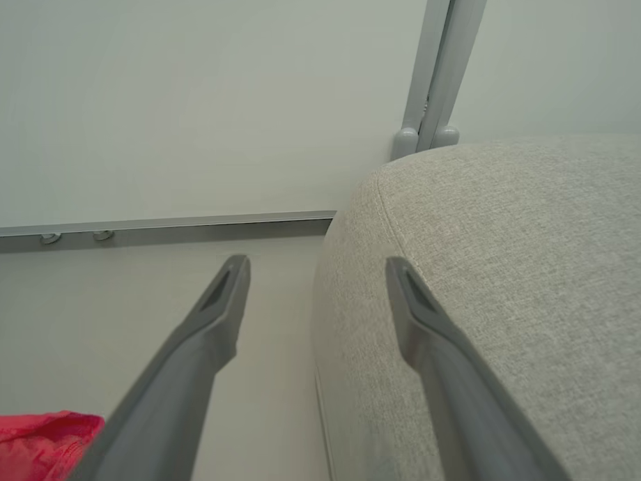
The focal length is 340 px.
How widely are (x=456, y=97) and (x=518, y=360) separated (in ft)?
1.605

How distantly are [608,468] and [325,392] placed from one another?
8.28 inches

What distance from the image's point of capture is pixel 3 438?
0.264m

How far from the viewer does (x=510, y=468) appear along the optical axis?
0.178 ft

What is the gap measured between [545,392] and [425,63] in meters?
0.478

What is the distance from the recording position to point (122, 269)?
61.4 centimetres

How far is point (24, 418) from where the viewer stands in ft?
0.928

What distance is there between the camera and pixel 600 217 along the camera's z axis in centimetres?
19.9

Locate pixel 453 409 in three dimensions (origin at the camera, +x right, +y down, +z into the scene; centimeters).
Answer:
(2.5, 3.2, 6.6)

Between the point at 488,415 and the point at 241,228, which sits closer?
the point at 488,415

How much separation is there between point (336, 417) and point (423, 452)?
0.115 metres

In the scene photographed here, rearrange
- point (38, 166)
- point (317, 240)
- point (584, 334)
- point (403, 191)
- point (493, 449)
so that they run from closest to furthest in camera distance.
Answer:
point (493, 449) → point (584, 334) → point (403, 191) → point (38, 166) → point (317, 240)

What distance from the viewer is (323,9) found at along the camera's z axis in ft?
1.402

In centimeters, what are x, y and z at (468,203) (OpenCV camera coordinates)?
(9.5, -2.3, 22.3)

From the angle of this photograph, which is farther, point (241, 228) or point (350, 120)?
point (241, 228)

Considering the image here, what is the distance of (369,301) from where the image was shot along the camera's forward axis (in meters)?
0.220

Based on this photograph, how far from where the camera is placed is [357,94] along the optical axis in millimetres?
507
